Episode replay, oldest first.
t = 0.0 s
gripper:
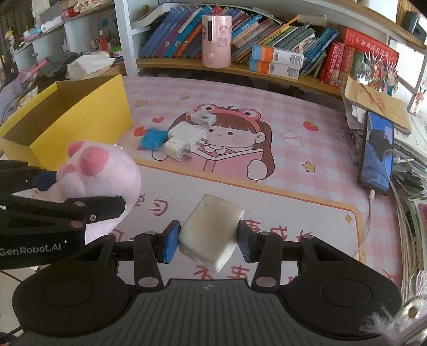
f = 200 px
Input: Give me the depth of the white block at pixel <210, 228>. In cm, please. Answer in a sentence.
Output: It's 13.5 cm away.
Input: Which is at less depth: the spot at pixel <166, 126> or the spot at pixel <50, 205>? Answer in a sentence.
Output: The spot at pixel <50, 205> is in front.
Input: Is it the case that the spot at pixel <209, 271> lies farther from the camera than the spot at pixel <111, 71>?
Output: No.
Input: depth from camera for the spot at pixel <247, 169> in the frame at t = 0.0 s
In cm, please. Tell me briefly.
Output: Roughly 30.9 cm.
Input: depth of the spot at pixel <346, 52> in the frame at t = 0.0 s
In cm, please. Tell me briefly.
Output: Maybe 41.0 cm.
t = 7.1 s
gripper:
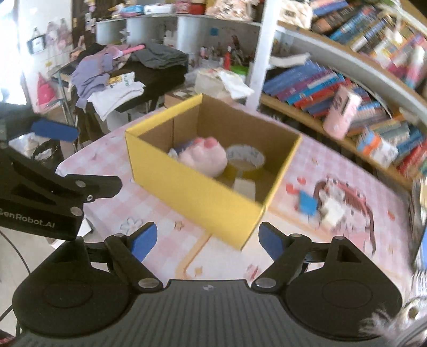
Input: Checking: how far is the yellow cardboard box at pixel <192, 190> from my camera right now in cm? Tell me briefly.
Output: About 27.1 cm.
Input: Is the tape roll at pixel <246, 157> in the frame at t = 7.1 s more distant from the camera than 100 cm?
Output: No.
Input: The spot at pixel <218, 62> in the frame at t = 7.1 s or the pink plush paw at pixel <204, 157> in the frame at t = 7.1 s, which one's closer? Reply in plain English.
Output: Going with the pink plush paw at pixel <204, 157> in the frame at t = 7.1 s.
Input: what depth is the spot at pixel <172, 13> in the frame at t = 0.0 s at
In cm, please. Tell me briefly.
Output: 47.9 cm or so.
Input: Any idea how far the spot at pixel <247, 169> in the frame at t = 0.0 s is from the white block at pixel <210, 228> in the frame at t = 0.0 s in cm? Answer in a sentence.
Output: It comes to 19.1 cm.
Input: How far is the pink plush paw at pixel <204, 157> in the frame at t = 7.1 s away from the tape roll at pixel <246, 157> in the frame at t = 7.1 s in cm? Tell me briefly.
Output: Looks like 13.5 cm.
